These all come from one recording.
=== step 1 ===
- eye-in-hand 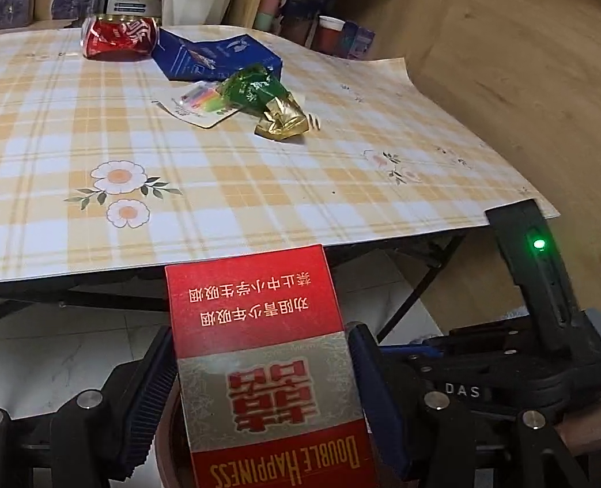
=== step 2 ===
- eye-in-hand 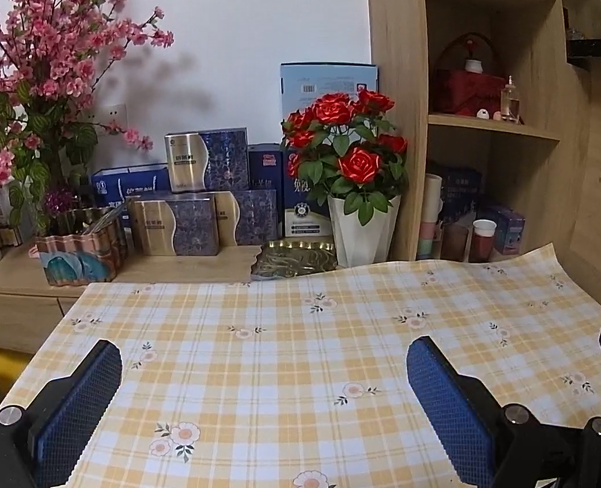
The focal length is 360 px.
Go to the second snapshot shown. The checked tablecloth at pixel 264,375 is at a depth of 0.509 meters.
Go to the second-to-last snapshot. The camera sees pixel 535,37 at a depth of 0.597 meters.
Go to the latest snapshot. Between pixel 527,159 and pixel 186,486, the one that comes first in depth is pixel 186,486.
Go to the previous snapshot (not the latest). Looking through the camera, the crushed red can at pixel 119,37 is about 0.354 meters away.
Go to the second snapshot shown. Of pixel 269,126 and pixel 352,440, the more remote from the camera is pixel 269,126.
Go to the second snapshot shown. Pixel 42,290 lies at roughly 0.766 meters from the camera.
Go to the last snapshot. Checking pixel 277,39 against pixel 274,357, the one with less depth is pixel 274,357.
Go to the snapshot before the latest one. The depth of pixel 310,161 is 0.320 meters.
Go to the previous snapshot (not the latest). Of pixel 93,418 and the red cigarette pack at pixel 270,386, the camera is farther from the red cigarette pack at pixel 270,386.
